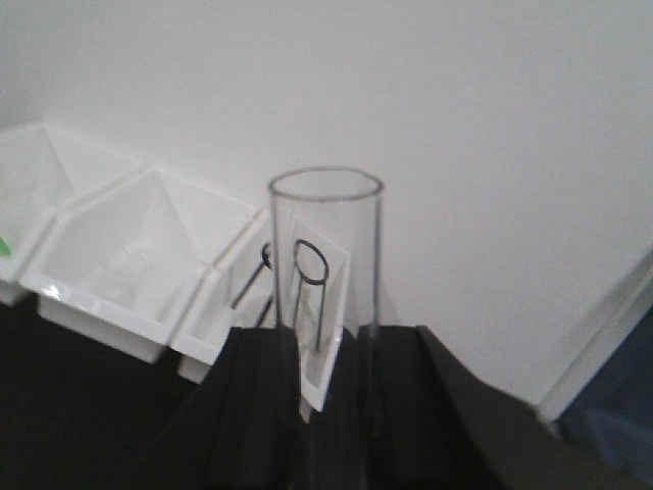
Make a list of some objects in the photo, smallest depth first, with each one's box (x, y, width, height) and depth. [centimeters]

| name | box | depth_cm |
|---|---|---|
| white plastic bin | [170, 216, 103, 167] | 54.9 |
| white plastic bin | [21, 168, 240, 194] | 60.6 |
| white plastic bin | [0, 124, 138, 181] | 66.0 |

